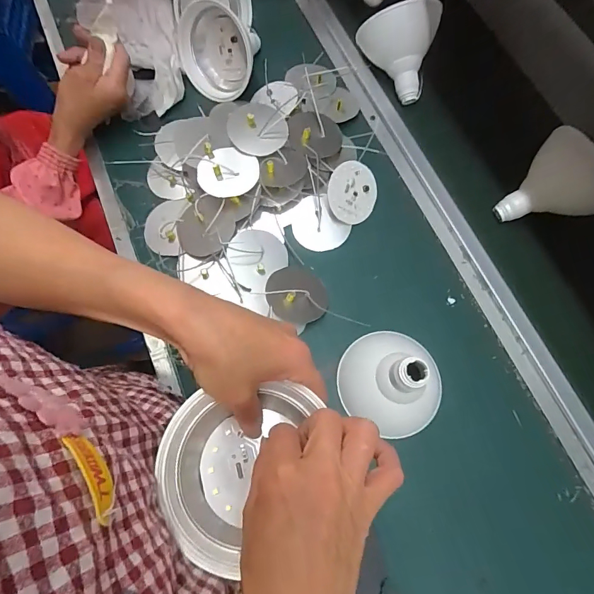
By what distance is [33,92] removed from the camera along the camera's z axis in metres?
1.087

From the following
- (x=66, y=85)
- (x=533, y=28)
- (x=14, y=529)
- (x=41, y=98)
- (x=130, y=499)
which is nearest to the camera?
(x=14, y=529)

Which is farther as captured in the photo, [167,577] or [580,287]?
[580,287]

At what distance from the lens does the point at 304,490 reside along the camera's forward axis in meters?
0.194

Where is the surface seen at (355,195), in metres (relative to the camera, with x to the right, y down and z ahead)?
(0.073, -0.127, 0.485)

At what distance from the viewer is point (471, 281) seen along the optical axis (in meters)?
0.476

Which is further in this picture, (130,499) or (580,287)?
(580,287)

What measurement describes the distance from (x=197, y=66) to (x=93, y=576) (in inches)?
23.42

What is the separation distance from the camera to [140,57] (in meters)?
0.544

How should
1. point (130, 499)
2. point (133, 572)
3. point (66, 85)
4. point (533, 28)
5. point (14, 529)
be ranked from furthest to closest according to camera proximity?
1. point (533, 28)
2. point (66, 85)
3. point (130, 499)
4. point (133, 572)
5. point (14, 529)

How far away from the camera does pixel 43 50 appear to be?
1.060m

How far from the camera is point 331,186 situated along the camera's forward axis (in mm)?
470

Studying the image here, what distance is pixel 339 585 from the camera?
18.8 centimetres

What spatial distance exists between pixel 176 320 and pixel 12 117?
78.2 cm

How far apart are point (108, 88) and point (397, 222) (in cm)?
39.5

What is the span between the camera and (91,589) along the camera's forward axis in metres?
0.130

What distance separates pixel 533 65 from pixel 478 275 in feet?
1.352

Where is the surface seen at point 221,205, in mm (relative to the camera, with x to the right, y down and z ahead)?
(-90, -109, 463)

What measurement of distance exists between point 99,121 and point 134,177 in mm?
84

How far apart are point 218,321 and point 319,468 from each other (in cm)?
9.6

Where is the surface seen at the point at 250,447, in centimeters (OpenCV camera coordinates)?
(-3.3, 10.6, 27.4)

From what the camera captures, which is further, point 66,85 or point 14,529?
point 66,85

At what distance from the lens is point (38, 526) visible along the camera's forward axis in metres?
0.124
